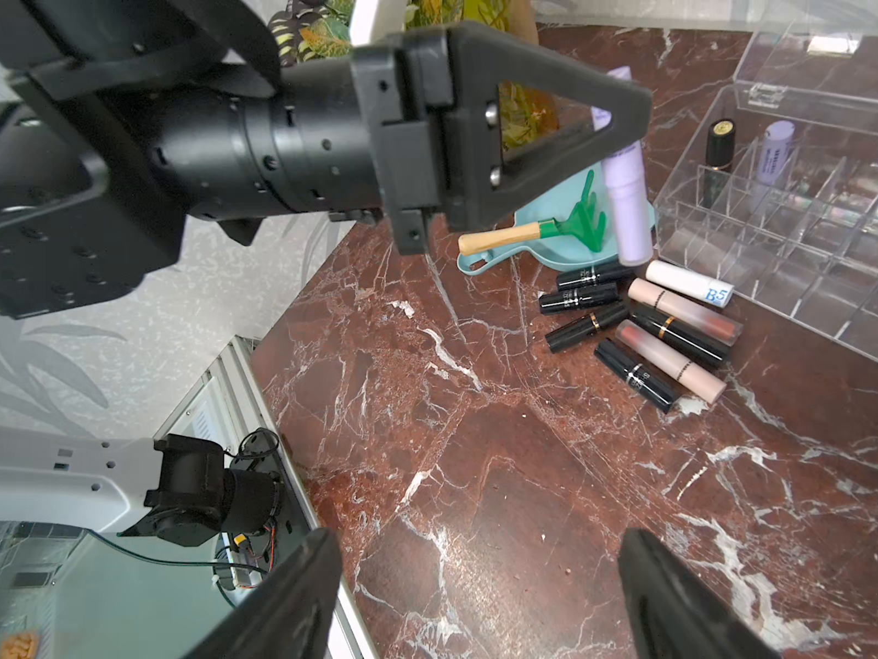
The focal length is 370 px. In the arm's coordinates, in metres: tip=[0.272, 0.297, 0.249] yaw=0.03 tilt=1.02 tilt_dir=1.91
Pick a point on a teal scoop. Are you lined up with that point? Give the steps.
Teal scoop: at (536, 247)
Where the gripper would land if lowered straight down: (620, 543)
Error right in the image ≈ -0.040 m
Error up in the image ≈ 0.269 m
Image right, in the arm's axes = (cos(yaw), sin(yaw)) = (cos(0.03), sin(0.03)) = (1.000, 0.030)
Image up, in the arm's axes = (-sin(yaw), cos(yaw)) = (-0.030, 1.000)
Move = error right * image right + error up * image up = -0.040 * (1.000, 0.030) + 0.269 * (-0.030, 1.000) = (-0.048, 0.268) m
Goal = tip + move = (0.272, 0.297) + (-0.048, 0.268) = (0.224, 0.565) m
Length of the move = sqrt((-0.048)^2 + 0.268^2) = 0.272 m
Lined up (within 0.02 m)? 0.272 >= 0.02, so no
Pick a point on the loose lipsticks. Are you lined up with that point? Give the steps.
Loose lipsticks: at (652, 325)
Where the gripper would land if lowered straight down: (620, 543)
Error right in the image ≈ 0.056 m
Error up in the image ≈ 0.156 m
Image right, in the arm's axes = (cos(yaw), sin(yaw)) = (cos(0.03), sin(0.03)) = (1.000, 0.030)
Image up, in the arm's axes = (-sin(yaw), cos(yaw)) = (-0.030, 1.000)
Move = error right * image right + error up * image up = 0.056 * (1.000, 0.030) + 0.156 * (-0.030, 1.000) = (0.051, 0.158) m
Goal = tip + move = (0.272, 0.297) + (0.051, 0.158) = (0.323, 0.455) m
Length of the move = sqrt(0.051^2 + 0.158^2) = 0.166 m
Lined up (within 0.02 m)? 0.166 >= 0.02, so no
